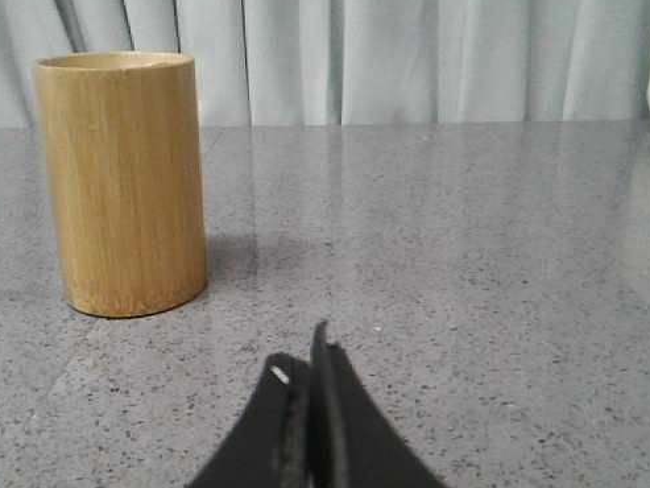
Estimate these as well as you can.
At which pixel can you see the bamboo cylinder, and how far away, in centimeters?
(123, 181), 31.6 cm
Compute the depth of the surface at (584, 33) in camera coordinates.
71.5 cm.
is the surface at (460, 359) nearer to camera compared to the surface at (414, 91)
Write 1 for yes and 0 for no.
1
